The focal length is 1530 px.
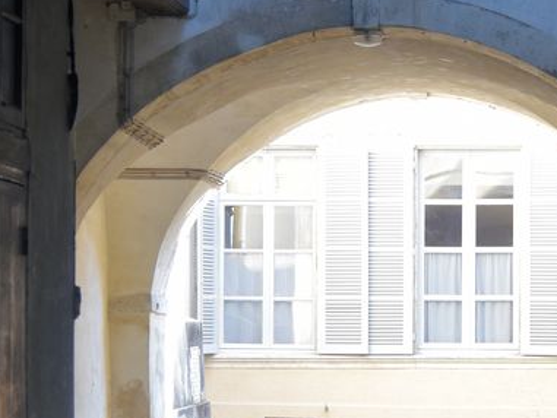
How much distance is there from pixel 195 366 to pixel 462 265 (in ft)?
16.6

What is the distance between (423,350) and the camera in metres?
20.0

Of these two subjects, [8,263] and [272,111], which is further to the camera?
[272,111]

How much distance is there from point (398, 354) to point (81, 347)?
7468 millimetres

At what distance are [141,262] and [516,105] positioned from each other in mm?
3663

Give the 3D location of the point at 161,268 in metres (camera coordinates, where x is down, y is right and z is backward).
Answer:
(0.55, -1.07, -14.18)

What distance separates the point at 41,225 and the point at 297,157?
52.1 ft

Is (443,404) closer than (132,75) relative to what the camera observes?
No

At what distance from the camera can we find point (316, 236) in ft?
67.8

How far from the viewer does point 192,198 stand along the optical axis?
46.0 ft

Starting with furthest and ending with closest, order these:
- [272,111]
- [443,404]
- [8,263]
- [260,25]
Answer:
[443,404] → [272,111] → [260,25] → [8,263]

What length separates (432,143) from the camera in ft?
66.6

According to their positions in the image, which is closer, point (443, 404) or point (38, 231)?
point (38, 231)

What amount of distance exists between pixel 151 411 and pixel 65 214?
28.8 feet

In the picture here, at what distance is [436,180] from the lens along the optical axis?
2040 centimetres

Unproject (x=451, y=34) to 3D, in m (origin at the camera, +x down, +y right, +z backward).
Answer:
(-1.21, 1.19, -10.62)

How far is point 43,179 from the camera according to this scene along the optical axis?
5214 mm

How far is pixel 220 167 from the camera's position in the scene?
14.1 m

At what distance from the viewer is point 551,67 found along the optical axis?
10.5m

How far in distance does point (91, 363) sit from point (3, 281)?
348 inches

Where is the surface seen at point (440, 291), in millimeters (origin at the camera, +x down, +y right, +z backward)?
(1096, 2159, -20255)

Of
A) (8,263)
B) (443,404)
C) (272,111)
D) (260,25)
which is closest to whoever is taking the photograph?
(8,263)

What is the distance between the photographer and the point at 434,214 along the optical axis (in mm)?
20445
